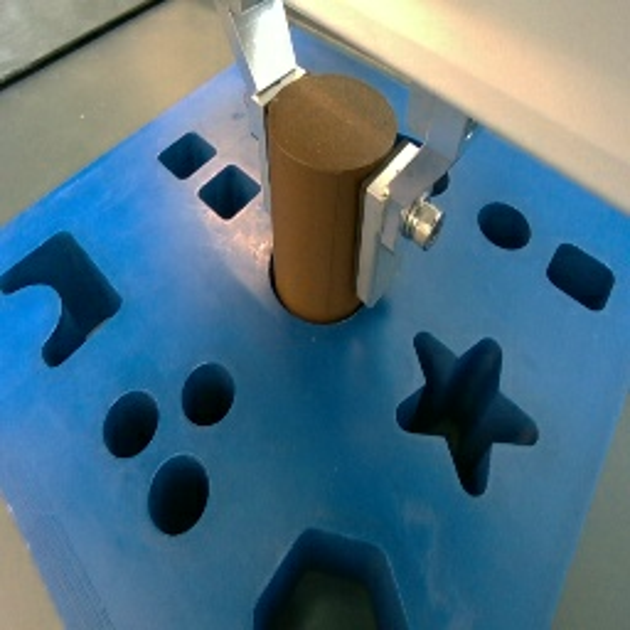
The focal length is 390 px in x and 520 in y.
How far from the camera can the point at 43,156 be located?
0.898 ft

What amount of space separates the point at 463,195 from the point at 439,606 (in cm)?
12.8

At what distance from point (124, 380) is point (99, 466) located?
0.023 m

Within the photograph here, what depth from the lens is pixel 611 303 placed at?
5.81 inches

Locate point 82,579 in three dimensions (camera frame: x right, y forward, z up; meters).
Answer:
(-0.064, 0.107, -0.056)

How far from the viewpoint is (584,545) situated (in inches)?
6.09

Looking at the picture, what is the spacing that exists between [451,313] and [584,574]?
0.309 ft

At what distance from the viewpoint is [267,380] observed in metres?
0.134

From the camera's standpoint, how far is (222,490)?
11.7 cm

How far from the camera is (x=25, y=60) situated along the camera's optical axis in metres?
0.322

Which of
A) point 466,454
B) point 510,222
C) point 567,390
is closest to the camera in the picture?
point 567,390

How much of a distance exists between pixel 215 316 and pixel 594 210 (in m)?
0.169

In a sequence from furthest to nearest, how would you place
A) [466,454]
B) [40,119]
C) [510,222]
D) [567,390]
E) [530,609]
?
[40,119], [510,222], [466,454], [567,390], [530,609]

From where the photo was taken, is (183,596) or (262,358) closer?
(183,596)

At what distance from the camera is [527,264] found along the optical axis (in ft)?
0.513

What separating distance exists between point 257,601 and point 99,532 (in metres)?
0.049

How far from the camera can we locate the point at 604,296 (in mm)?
157

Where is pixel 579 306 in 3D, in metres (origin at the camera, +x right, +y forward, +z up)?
(0.105, 0.147, 0.002)

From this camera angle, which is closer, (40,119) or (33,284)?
(33,284)

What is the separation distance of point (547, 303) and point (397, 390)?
6.8 cm

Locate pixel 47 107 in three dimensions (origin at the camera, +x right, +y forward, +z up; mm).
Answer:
(-207, 302, 124)

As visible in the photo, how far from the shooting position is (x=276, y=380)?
13.4 cm

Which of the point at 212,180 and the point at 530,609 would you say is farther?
the point at 212,180
